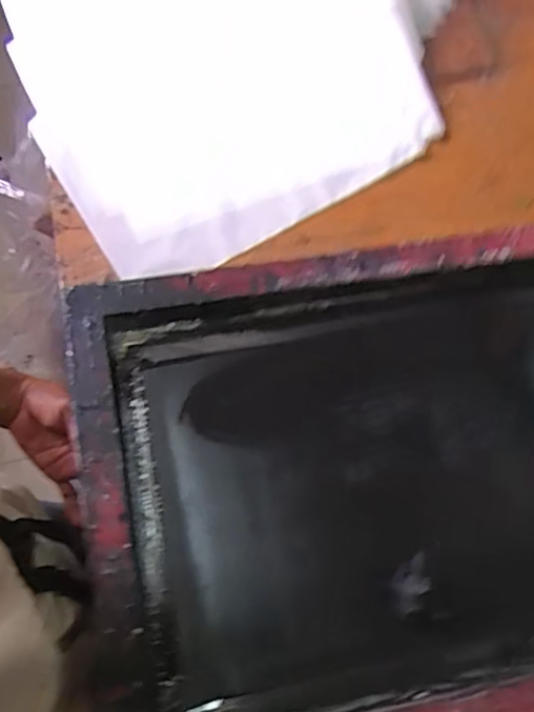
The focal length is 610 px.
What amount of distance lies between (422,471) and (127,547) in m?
0.276

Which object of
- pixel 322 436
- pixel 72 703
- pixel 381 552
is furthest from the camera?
pixel 322 436

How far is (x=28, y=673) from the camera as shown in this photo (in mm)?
347

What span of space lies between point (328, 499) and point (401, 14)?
0.623 m

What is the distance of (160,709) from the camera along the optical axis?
17.61 inches

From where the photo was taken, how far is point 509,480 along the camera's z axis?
0.558 metres

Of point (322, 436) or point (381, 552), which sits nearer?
point (381, 552)

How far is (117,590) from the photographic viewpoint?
488 mm

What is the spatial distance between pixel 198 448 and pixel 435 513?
0.228 metres

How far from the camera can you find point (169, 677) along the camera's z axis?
47.0cm

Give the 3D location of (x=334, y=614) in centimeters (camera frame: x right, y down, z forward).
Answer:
(5.9, 22.5, 50.3)

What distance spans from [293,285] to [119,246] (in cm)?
22.5

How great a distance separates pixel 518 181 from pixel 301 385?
14.70 inches

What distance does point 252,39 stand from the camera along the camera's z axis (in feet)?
3.726

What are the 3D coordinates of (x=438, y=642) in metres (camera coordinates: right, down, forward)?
(0.146, 0.242, 0.484)

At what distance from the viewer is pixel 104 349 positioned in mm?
589

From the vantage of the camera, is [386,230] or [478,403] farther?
[386,230]

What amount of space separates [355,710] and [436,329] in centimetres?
37.0

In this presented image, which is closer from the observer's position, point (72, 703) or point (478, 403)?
point (72, 703)

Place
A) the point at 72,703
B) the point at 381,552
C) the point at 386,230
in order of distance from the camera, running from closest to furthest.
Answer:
1. the point at 72,703
2. the point at 381,552
3. the point at 386,230

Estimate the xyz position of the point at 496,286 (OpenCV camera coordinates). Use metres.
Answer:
(0.242, -0.069, 0.654)

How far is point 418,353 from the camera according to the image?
620mm

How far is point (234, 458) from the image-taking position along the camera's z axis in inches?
22.45
